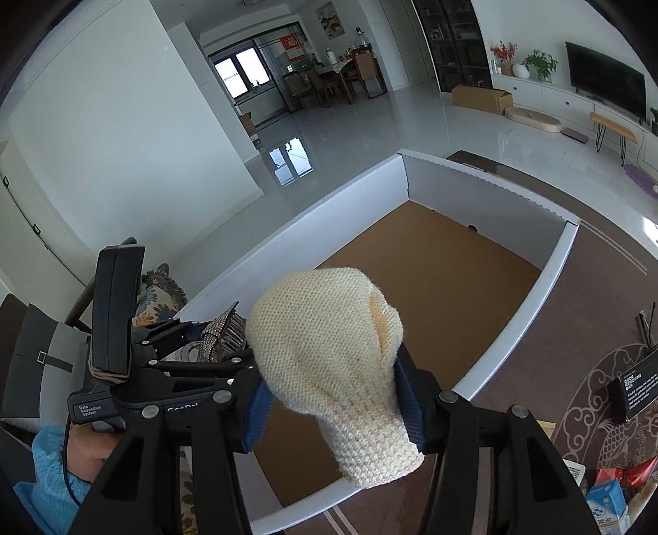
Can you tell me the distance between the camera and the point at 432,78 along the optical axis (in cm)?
301.7

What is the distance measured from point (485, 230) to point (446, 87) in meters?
3.370

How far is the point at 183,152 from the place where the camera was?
4.872 ft

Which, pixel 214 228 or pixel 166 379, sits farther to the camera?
pixel 214 228

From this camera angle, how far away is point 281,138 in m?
3.253

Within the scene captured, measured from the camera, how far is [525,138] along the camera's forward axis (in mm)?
1356

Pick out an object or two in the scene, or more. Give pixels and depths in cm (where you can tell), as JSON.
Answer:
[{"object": "black card", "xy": [635, 383]}, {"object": "brown patterned rug", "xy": [576, 329]}, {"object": "cream knitted sock", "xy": [329, 362], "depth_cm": 9.0}]

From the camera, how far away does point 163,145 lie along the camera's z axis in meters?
1.348

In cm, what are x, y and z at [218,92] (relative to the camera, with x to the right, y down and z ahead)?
(-142.2, -236.3, 225.5)

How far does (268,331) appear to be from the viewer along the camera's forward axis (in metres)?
0.092

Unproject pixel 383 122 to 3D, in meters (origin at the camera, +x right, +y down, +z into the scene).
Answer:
(0.553, -1.765, 2.354)

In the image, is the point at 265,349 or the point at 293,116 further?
the point at 293,116

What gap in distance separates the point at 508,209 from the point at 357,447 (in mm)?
339

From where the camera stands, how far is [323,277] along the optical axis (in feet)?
0.332

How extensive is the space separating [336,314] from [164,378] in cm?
11.7

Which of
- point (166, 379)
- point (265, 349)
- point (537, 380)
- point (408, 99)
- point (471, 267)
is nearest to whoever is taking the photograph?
point (265, 349)

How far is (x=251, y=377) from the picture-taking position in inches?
3.63

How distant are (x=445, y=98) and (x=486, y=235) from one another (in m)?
3.265
